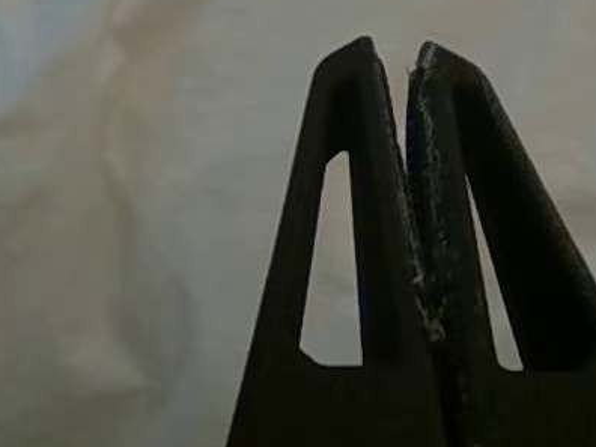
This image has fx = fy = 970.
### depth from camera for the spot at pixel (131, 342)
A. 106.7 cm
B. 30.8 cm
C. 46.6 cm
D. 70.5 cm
C. 46.6 cm

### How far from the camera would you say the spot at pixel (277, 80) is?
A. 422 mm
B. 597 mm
A. 422 mm

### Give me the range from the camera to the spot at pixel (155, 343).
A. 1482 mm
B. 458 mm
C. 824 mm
B. 458 mm

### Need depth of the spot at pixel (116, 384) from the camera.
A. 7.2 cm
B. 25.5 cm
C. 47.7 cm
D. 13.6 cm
C. 47.7 cm

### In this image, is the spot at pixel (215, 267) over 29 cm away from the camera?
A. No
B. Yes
B. Yes

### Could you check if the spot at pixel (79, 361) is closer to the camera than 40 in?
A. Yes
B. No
A. Yes

